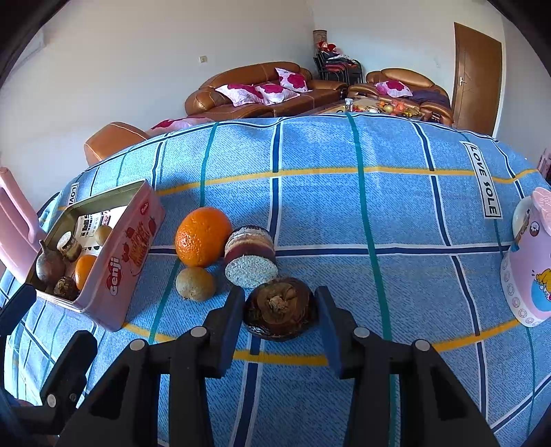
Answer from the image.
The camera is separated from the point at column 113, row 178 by 23.6 cm.
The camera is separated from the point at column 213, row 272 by 15.3 cm.
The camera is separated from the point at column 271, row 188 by 19.2 cm.
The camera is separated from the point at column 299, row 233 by 17.0 cm.
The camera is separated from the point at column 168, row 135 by 23.2 cm.
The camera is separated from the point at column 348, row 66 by 247.5 cm.
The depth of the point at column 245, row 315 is 10.7 cm.
